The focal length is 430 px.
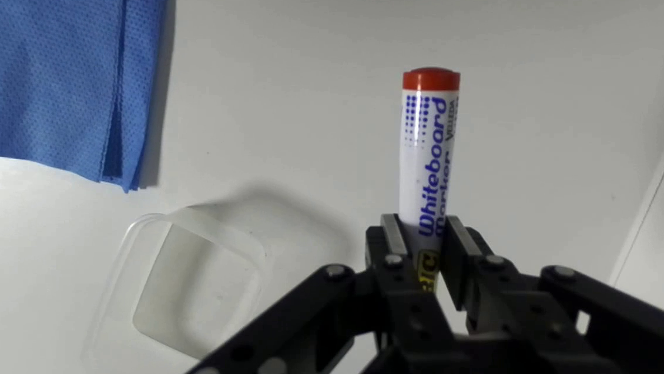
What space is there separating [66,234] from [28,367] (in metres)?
0.15

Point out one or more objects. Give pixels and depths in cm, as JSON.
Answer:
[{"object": "translucent plastic tub", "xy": [208, 286], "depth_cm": 38.1}]

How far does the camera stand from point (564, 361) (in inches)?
3.16

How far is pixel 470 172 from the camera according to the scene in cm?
33.2

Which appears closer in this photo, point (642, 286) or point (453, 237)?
point (453, 237)

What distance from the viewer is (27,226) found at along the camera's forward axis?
373 millimetres

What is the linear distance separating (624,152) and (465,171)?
0.12 metres

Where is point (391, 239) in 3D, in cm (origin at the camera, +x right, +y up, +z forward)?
(2.0, -1.8, 14.6)

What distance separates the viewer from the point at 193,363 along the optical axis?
0.40m

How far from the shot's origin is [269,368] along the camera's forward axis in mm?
86

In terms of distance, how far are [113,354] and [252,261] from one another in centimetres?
16.7

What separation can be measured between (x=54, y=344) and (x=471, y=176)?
1.322 feet

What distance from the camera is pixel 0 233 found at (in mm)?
376

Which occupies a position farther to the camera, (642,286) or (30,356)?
(30,356)

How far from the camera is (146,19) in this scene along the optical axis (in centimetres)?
31.0

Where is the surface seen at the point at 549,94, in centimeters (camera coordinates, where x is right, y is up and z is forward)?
(15.9, 6.7, 30.9)

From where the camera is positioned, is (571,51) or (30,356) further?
(30,356)

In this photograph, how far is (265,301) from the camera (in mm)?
382
